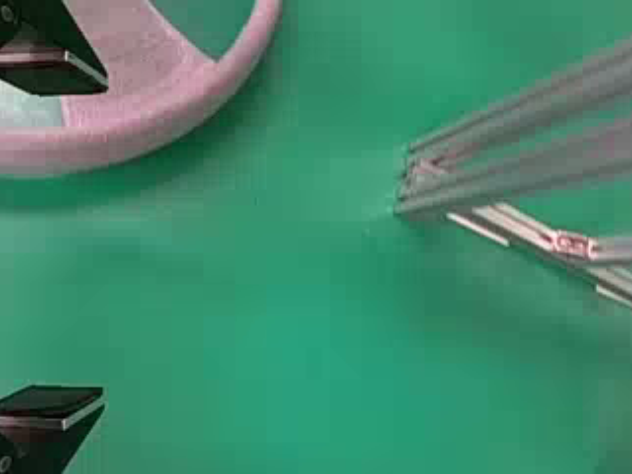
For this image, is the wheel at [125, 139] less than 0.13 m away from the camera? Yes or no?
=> No.
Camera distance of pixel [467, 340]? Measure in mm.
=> 343 mm.
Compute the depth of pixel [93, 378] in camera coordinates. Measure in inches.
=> 9 in.
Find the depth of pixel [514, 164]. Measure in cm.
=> 23 cm.
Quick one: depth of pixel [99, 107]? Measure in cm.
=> 23 cm.
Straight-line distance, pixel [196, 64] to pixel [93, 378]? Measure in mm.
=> 187 mm.
